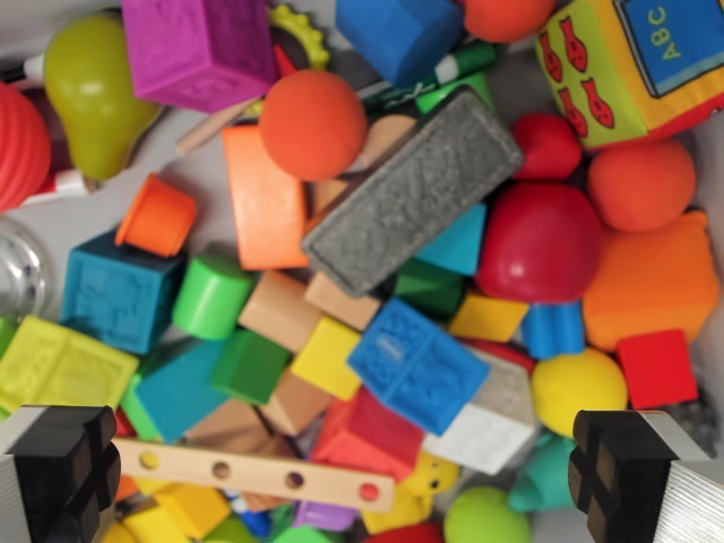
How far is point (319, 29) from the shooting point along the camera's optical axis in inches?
13.86

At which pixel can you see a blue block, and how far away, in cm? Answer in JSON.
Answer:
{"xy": [419, 363], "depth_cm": 32.4}

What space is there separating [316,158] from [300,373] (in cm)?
14.0

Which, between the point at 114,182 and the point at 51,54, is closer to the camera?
the point at 51,54

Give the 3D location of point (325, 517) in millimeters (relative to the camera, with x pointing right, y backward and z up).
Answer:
(-38, -394, -164)

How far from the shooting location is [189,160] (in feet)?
1.23

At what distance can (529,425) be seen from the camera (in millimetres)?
362

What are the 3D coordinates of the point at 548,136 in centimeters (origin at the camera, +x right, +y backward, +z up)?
(9.5, -33.7, 7.8)

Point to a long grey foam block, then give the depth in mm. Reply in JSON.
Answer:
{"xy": [414, 190], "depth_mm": 312}

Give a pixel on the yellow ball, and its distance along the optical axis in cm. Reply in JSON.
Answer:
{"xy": [578, 390], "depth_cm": 37.6}

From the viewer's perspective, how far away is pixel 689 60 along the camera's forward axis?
0.932 feet

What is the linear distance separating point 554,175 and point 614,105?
58 mm

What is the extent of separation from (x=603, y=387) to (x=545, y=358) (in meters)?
0.04

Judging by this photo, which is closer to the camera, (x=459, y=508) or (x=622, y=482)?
(x=622, y=482)

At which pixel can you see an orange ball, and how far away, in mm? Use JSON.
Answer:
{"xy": [311, 123], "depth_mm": 297}

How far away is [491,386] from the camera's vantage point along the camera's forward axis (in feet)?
1.24

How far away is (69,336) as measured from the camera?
0.34m

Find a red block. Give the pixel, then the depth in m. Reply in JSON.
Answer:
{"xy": [369, 437], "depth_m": 0.359}

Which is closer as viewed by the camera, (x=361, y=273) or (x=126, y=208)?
(x=361, y=273)

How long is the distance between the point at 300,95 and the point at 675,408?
1.001ft

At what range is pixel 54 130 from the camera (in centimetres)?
36.2

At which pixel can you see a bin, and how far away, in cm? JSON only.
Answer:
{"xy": [204, 158], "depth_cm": 37.4}

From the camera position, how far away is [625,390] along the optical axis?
15.16 inches
